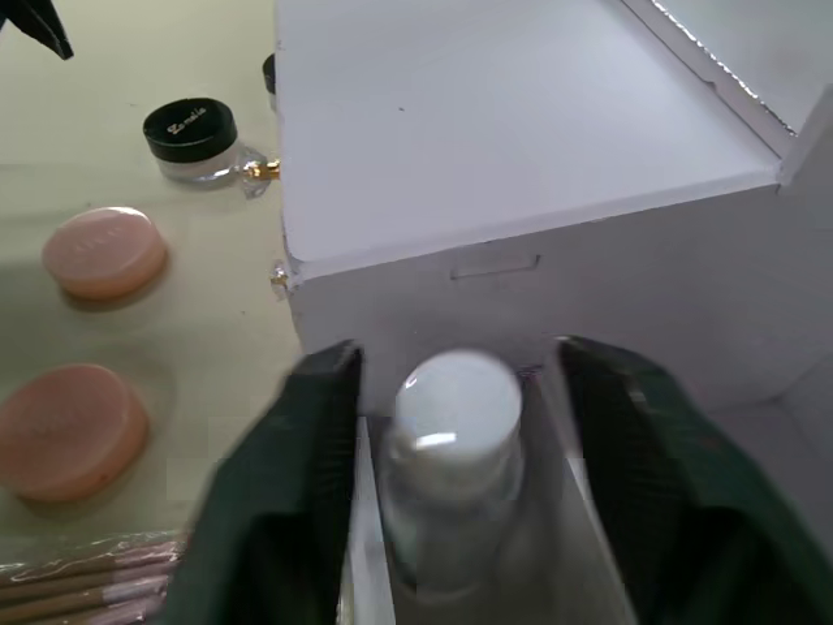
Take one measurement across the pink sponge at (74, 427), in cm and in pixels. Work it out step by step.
Real size ≈ 5.4 cm
Endpoints: (74, 365), (74, 499)
Size in the image = 499 - 365 = 134 px
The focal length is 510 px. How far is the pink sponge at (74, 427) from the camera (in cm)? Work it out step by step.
Depth = focal length * real size / size in the image = 510 * 5.4 / 134 = 20.6 cm
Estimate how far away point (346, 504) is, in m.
0.083
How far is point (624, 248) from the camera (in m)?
0.110
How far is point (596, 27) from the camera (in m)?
0.165
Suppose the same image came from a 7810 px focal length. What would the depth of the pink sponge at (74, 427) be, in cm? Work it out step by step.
Depth = focal length * real size / size in the image = 7810 * 5.4 / 134 = 314.7 cm
